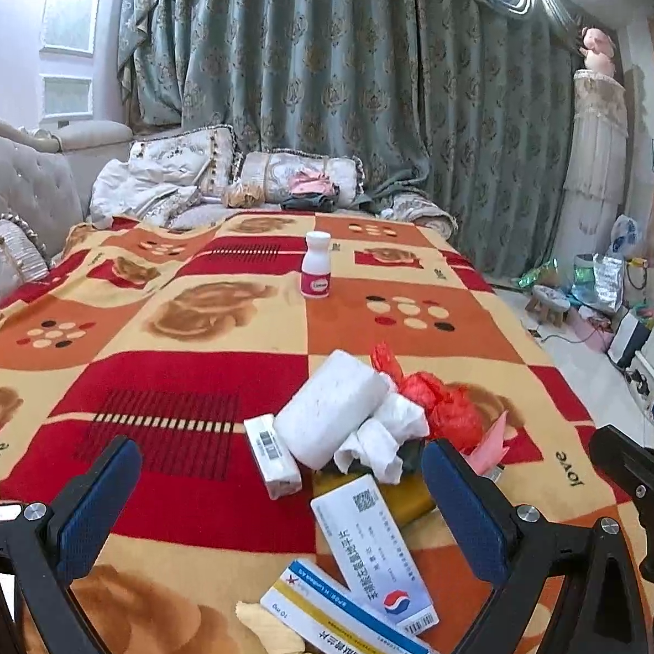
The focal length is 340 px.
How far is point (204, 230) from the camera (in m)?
1.11
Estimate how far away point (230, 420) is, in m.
0.34
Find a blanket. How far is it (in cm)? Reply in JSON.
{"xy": [162, 338], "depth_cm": 45.7}
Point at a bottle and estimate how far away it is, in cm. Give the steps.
Pixel: (315, 262)
Edge pixels: (314, 298), (317, 230)
Size in the image = sqrt((317 - 314)^2 + (298 - 230)^2) = 68 px
Actual size ≈ 11.1 cm
Distance = focal length * actual size / size in the image = 340 * 11.1 / 68 = 55.5 cm
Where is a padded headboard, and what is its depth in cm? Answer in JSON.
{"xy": [20, 178], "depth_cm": 86.4}
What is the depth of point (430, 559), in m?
0.21
